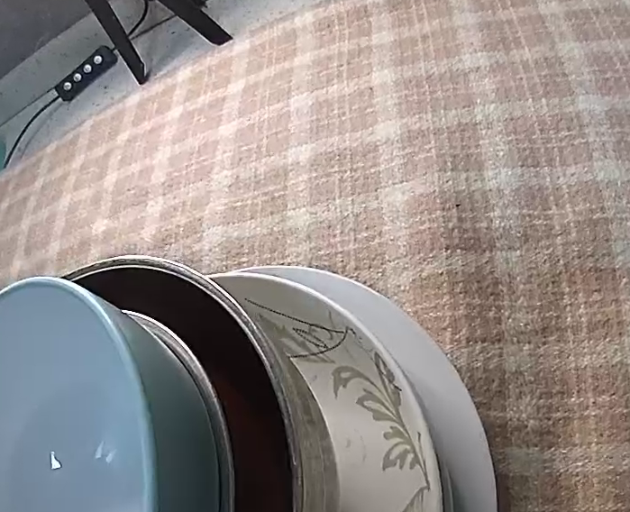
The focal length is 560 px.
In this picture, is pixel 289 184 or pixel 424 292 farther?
pixel 289 184

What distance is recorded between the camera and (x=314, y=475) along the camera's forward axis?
119mm

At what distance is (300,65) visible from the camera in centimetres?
32.8

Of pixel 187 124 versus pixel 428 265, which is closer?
pixel 428 265

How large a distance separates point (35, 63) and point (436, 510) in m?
0.596

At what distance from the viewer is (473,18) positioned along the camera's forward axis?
0.290 metres

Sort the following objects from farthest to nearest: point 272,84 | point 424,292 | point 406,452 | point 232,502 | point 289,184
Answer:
point 272,84
point 289,184
point 424,292
point 406,452
point 232,502

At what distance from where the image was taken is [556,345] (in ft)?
0.634

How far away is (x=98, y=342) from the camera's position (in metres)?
0.131

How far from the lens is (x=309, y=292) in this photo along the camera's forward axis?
0.184 meters

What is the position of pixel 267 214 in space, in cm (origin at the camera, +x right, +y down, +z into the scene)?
(-2.4, -2.1, 28.1)

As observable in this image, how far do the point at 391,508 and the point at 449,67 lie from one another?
0.722 feet

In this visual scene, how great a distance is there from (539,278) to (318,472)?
0.130 meters

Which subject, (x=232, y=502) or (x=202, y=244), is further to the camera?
(x=202, y=244)

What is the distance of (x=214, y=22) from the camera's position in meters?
0.425

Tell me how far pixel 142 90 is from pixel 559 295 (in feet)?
1.097

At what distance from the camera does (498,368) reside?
0.197 meters

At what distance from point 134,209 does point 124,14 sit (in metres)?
0.285

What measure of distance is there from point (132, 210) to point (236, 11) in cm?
23.0

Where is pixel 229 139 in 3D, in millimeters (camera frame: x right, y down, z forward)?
(-49, -71, 324)

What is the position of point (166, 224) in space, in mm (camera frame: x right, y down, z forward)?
(-84, -21, 312)

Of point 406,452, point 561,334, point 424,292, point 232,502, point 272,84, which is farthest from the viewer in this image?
point 272,84

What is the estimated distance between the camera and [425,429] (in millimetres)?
149
